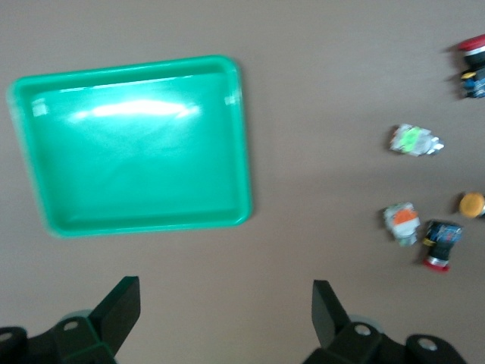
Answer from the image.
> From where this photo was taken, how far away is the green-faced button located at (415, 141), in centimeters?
It's roughly 41.6 centimeters from the lens.
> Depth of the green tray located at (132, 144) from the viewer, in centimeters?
45.8 centimeters, roughly.
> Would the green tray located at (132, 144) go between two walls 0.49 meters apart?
Yes
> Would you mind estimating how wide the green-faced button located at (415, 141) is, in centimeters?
Approximately 4.0 centimeters.
